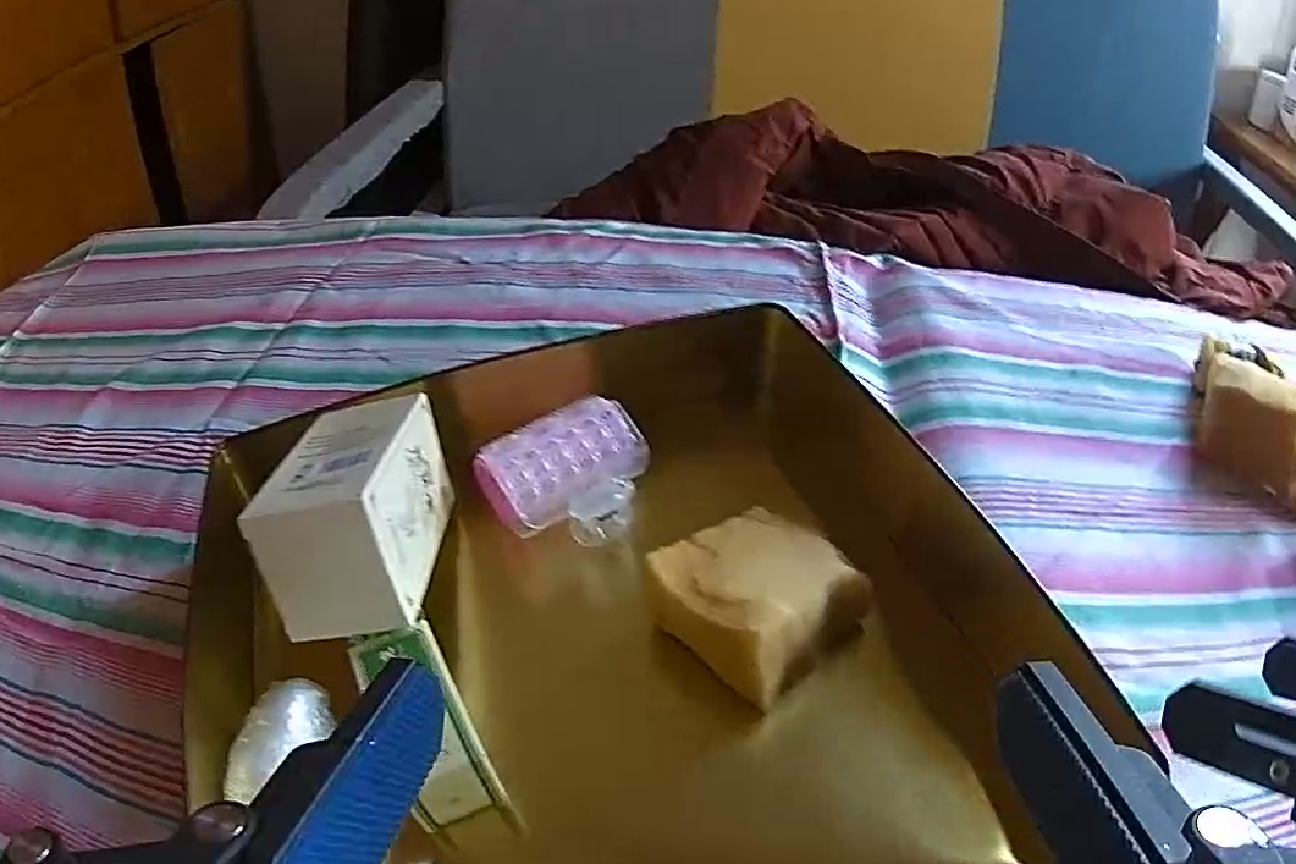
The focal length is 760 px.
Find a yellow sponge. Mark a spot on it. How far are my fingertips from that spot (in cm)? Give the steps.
Where the fingertips would meet: at (716, 651), depth ≈ 13.1 cm
Yellow sponge: at (757, 599), depth ≈ 25.0 cm
Forward = object depth - fingertip depth = 25.0 - 13.1 = 11.9 cm
Right of the fingertips ≈ 1.4 cm
Down from the fingertips ≈ 1.4 cm
Distance = sqrt(forward^2 + right^2 + down^2) = sqrt(11.9^2 + 1.4^2 + 1.4^2) = 12.1 cm
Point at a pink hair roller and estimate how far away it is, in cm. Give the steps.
Position in the image: (556, 460)
Opposite edges: (498, 516), (645, 442)
Apparent span = sqrt((645 - 498)^2 + (516 - 442)^2) = 165 px
Real span ≈ 7.0 cm
Depth = focal length * real span / apparent span = 760 * 7.0 / 165 = 32.2 cm
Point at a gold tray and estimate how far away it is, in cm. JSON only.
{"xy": [935, 486], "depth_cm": 27.8}
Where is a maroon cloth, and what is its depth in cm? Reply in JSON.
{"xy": [916, 198], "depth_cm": 61.4}
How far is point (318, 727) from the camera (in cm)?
21.1
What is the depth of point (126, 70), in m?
0.739
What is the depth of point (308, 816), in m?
0.071
